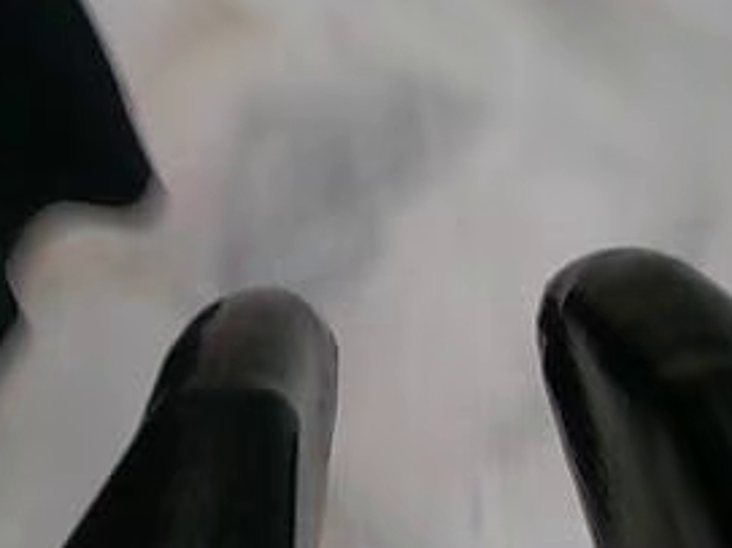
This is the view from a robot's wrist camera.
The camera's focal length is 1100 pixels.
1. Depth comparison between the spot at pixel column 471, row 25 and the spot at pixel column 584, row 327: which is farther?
the spot at pixel column 471, row 25
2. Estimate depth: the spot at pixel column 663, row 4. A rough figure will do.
34 in
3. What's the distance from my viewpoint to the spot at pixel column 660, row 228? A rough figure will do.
32 in
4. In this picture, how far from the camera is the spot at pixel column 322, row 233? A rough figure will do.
31 in
